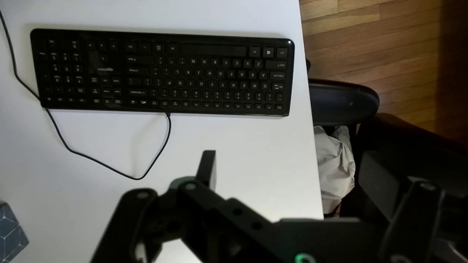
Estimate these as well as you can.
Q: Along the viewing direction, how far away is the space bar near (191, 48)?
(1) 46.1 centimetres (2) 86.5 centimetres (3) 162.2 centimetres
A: 1
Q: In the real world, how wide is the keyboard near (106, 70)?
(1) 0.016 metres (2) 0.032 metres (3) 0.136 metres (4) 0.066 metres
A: 3
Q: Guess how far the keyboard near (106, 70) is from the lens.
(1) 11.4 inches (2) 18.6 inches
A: 2
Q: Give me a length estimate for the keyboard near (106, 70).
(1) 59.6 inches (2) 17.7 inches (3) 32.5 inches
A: 2
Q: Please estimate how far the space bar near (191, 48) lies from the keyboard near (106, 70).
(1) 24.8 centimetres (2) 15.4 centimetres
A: 2
